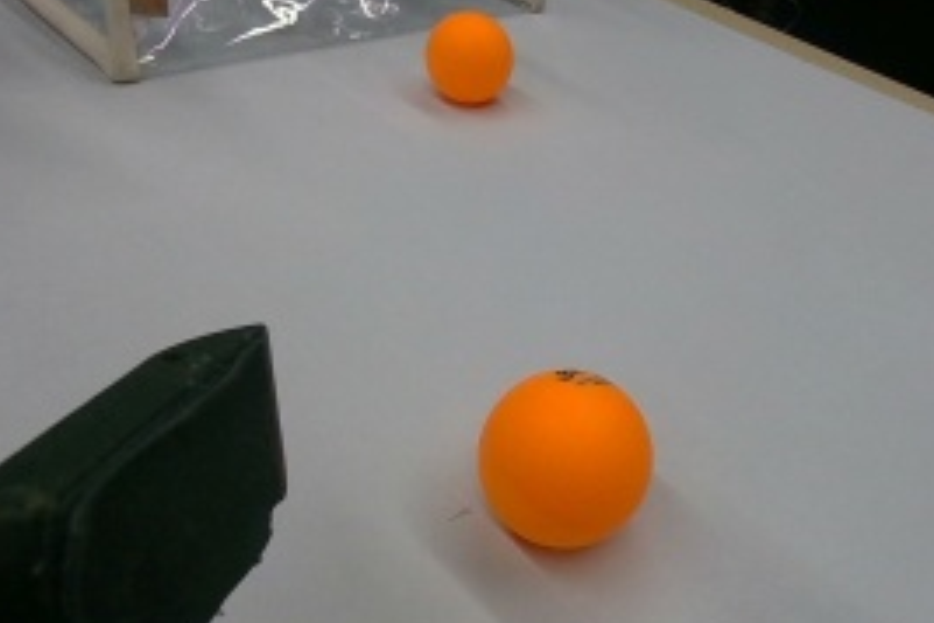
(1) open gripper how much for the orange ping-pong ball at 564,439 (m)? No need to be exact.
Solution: ~0.04m
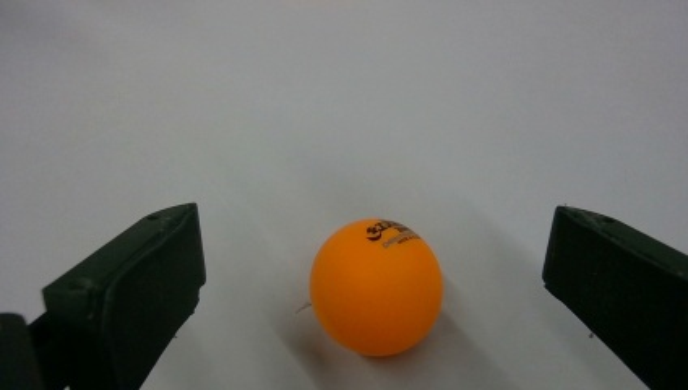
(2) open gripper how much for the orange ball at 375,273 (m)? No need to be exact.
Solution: ~0.04m
